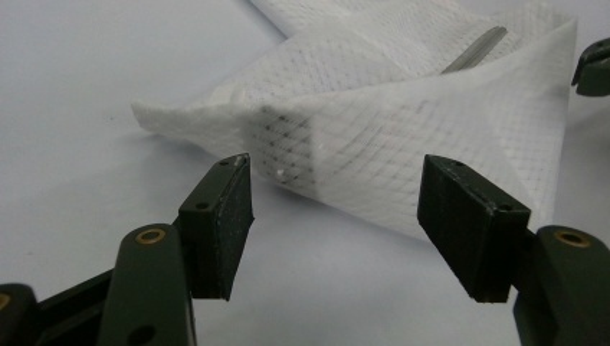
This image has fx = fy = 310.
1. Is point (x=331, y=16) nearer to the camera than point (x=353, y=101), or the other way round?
point (x=353, y=101)
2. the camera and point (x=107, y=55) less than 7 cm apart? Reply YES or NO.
NO
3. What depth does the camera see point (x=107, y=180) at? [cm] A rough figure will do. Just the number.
15
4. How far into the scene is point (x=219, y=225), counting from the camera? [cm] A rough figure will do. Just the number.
7
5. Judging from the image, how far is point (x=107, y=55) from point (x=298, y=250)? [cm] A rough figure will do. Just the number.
15
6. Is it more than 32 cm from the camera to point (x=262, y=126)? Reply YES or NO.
NO
